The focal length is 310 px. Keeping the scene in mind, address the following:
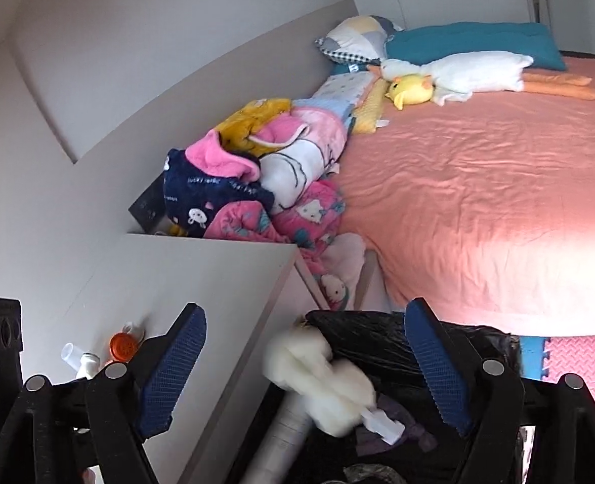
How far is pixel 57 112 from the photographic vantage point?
1.611 feet

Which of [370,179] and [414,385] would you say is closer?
[414,385]

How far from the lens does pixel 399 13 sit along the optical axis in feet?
6.551

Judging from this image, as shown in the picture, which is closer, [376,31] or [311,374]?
[311,374]

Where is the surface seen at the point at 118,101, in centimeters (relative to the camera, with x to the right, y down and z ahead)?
(-45.3, -34.5, 62.6)

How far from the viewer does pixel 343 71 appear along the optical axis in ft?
5.176

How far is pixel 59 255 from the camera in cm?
53.6

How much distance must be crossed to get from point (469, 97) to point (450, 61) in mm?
203

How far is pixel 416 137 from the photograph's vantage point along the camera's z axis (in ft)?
3.355

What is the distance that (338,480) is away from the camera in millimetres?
404

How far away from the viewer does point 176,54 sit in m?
0.755

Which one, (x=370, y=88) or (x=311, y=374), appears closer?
(x=311, y=374)

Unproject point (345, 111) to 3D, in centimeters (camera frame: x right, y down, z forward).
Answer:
(19.1, -51.8, 114.8)

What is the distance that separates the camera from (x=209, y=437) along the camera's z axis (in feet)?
0.949

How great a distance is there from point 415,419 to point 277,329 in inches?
11.67

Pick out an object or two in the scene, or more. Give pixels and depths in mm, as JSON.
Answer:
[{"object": "white bottle", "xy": [278, 452], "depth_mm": 333}, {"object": "bin", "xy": [482, 338], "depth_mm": 325}, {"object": "white wad", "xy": [321, 378], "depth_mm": 359}]

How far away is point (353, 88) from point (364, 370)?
1.228 meters

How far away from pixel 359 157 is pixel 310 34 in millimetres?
933
